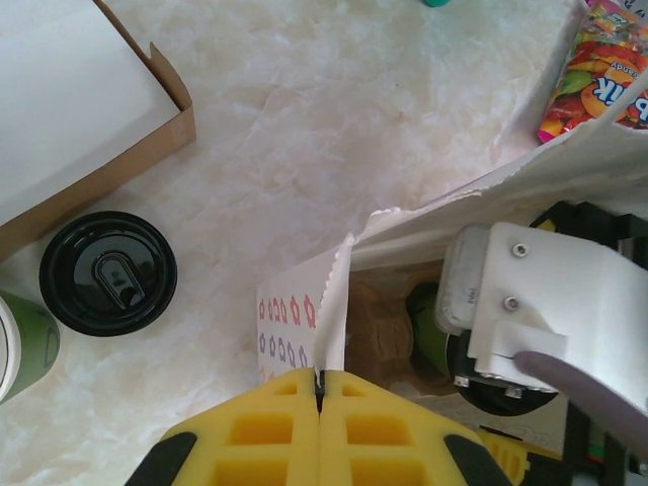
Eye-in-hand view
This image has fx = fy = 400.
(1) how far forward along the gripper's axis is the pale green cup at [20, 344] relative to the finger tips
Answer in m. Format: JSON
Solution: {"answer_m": 0.096}
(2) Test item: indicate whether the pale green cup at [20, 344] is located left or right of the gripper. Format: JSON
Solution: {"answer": "left"}
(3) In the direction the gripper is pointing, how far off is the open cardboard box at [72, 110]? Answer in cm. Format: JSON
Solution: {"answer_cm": 25.0}
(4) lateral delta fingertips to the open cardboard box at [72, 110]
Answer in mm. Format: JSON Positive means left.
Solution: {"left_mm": 193}
